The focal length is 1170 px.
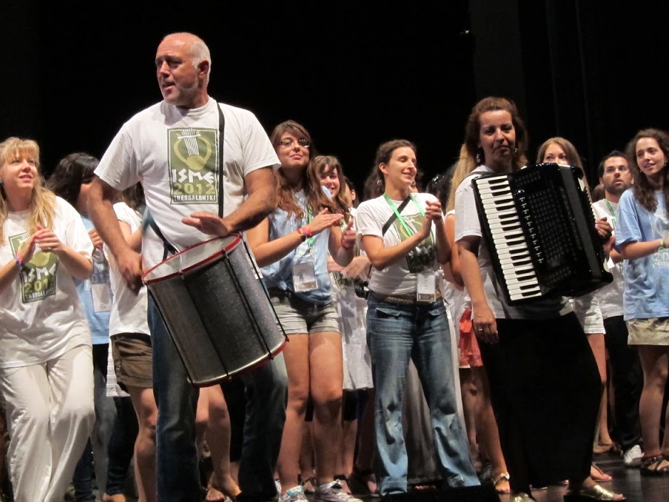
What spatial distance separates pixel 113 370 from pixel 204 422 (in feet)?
1.81

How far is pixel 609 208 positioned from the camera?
23.2ft

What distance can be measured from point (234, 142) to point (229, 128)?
0.06 meters

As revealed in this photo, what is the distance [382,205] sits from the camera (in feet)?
18.7

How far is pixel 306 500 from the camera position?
207 inches

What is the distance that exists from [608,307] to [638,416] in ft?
2.35

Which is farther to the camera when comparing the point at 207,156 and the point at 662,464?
the point at 662,464

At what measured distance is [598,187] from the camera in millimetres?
7630

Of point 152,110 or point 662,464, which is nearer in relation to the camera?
point 152,110

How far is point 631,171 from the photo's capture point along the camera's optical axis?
639 centimetres

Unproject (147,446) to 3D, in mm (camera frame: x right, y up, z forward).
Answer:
(-831, -867, 5199)

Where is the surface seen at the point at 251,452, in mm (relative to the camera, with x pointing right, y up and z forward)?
(-295, -712, 4147)

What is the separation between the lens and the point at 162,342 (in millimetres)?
4070

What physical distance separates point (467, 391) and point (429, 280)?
1433 millimetres

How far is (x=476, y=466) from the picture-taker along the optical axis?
668 cm

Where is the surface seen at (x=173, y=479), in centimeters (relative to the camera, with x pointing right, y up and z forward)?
(-56, -79, 405)

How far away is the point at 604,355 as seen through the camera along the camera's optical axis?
5.98 meters

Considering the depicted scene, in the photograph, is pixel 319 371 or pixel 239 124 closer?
pixel 239 124

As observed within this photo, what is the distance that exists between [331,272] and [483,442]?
1.34 metres

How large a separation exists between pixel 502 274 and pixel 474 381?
2.14m

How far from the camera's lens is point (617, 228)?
6.22m
